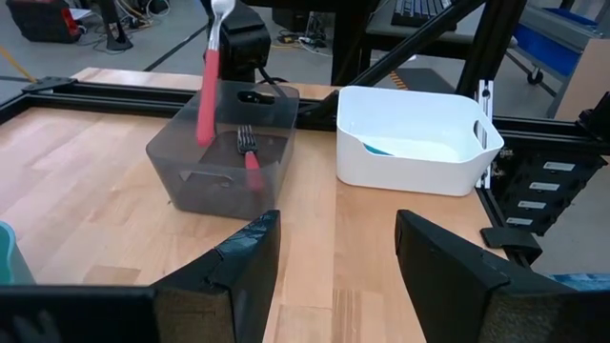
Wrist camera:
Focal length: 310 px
is the white bin at (410, 147) down or up from the red handle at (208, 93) in the frame
Down.
Is the white bin at (410, 147) currently positioned right of the claw? Reply YES or NO.
YES.
Look at the red handle: is the white bin at (410, 147) to its left or its right in the photo?
Right.
